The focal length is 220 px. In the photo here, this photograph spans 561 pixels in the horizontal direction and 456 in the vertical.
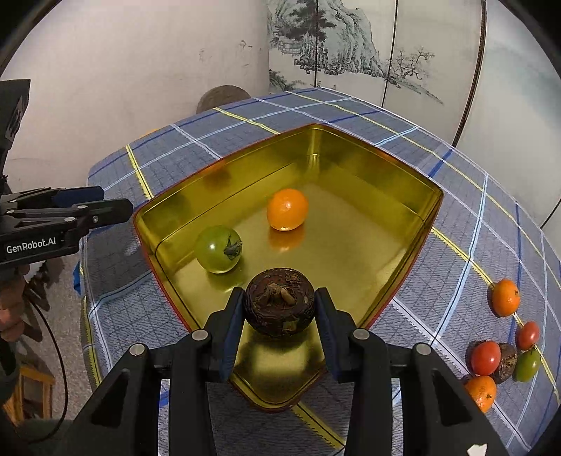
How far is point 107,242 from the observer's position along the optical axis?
186mm

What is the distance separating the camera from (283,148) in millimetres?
228

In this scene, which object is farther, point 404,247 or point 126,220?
point 404,247

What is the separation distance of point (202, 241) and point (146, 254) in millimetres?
42

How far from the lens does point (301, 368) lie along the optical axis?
12.4cm

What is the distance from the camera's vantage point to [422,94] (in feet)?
1.948

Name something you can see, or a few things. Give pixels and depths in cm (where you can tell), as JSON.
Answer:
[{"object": "single orange", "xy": [505, 297]}, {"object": "dark brown wrinkled fruit", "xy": [279, 301], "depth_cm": 10.3}, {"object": "green tomato", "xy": [217, 248], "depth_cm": 14.6}, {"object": "gold tin tray", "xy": [403, 168], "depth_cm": 18.8}]

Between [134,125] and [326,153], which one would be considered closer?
[326,153]

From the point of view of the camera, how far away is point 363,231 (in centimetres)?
19.3

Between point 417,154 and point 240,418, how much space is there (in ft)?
1.397

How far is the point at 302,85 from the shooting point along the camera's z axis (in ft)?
3.902

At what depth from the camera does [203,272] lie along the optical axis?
168mm

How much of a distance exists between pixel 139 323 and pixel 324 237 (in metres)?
0.176

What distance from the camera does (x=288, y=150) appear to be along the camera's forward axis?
235 millimetres

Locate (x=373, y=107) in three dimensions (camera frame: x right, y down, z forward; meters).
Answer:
(0.245, -0.339, 0.445)

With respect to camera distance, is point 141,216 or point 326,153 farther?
point 326,153

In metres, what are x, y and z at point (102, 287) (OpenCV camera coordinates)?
(-0.168, 0.046, 0.151)

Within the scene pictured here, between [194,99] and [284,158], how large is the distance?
1470 millimetres
